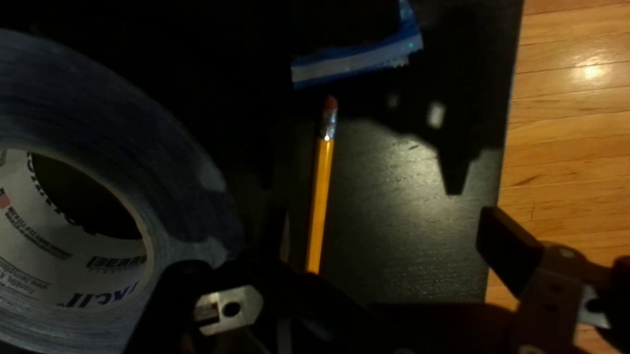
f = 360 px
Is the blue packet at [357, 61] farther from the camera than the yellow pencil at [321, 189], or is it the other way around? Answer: yellow pencil
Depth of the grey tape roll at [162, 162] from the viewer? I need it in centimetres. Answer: 12.3
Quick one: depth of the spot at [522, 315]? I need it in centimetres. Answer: 8.0
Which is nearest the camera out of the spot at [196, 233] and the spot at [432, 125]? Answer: spot at [196, 233]
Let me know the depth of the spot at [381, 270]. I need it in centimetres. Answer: 20.9
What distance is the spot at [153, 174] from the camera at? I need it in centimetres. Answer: 12.6
